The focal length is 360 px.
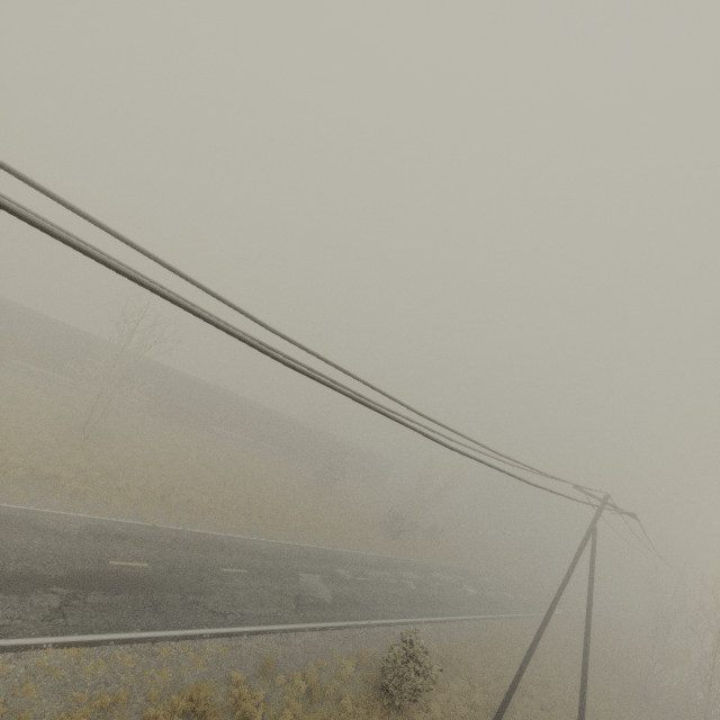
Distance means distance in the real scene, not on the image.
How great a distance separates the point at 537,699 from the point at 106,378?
32526 mm

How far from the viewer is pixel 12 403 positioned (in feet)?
80.5

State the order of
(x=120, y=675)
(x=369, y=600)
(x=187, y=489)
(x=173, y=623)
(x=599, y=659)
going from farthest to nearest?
(x=599, y=659) → (x=187, y=489) → (x=369, y=600) → (x=173, y=623) → (x=120, y=675)

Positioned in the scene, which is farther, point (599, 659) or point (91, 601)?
point (599, 659)

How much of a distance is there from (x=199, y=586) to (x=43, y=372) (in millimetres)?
27838

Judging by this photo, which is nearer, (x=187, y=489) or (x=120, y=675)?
(x=120, y=675)

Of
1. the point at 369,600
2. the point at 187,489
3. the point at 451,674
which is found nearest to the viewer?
the point at 451,674

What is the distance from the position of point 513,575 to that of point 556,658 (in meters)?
22.0

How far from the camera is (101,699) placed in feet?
32.2

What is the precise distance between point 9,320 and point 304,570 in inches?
1158

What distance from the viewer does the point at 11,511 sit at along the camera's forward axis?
14.9 m

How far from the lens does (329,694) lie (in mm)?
14047

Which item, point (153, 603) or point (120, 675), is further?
point (153, 603)

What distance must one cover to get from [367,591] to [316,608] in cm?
561

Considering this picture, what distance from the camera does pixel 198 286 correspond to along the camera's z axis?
191 inches

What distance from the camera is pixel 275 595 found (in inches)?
711

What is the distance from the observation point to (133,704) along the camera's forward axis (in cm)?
1030
